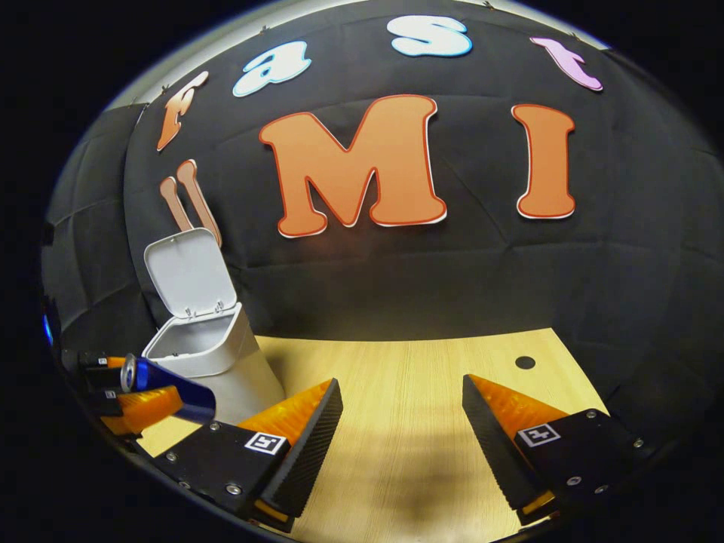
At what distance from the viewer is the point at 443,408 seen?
42.3cm

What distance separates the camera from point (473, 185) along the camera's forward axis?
416mm

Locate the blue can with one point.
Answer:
(185,389)

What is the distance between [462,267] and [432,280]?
0.251 ft

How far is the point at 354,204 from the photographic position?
0.465 metres

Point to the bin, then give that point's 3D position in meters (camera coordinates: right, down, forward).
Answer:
(210, 351), at (-0.233, 0.131, 0.300)

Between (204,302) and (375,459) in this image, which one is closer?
(375,459)

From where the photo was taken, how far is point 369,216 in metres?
0.477

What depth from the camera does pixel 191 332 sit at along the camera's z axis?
45.9cm

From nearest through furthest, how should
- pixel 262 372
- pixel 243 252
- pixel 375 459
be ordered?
pixel 375 459, pixel 262 372, pixel 243 252

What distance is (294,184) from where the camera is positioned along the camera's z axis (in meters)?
0.466

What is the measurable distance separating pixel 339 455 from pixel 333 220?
21.19 inches

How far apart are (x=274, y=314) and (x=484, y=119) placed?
0.759m

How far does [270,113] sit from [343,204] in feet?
0.990

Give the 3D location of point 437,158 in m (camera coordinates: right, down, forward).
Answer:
(0.136, -0.244, 0.403)

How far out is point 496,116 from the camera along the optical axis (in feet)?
1.093

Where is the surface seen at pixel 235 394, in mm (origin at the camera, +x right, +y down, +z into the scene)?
(-230, 237, 338)

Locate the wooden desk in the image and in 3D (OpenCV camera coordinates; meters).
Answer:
[406, 377], at (0.101, 0.291, 0.535)

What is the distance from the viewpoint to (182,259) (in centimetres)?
40.5

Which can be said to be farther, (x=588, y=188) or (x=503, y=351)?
(x=503, y=351)
